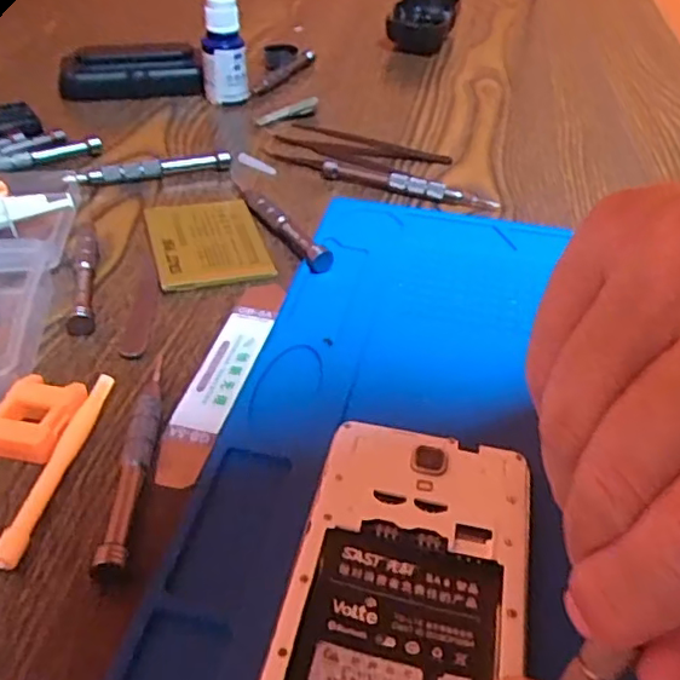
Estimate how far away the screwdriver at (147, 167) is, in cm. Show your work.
Opposite edges: (63, 180), (232, 159)
Real size across the view ≈ 10.0 cm
Size in the image = √((232 - 63)² + (180 - 159)²) = 170 px
Focal length ≈ 710 px
Depth = focal length × real size / size in the image = 710 × 10.0 / 170 = 41.8 cm
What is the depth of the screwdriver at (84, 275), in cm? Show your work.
Opposite edges: (86, 226), (81, 337)
Real size across the view ≈ 5.2 cm
Size in the image = √((86 - 81)² + (337 - 226)²) = 111 px
Depth = focal length × real size / size in the image = 710 × 5.2 / 111 = 33.3 cm
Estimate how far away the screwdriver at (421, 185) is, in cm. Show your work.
Opposite edges: (321, 166), (500, 206)
Real size across the view ≈ 10.8 cm
Size in the image = √((500 - 321)² + (206 - 166)²) = 183 px
Depth = focal length × real size / size in the image = 710 × 10.8 / 183 = 41.9 cm
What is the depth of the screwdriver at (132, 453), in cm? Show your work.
Opposite edges: (162, 356), (101, 580)
Real size across the view ≈ 8.3 cm
Size in the image = √((162 - 101)² + (580 - 356)²) = 232 px
Depth = focal length × real size / size in the image = 710 × 8.3 / 232 = 25.4 cm
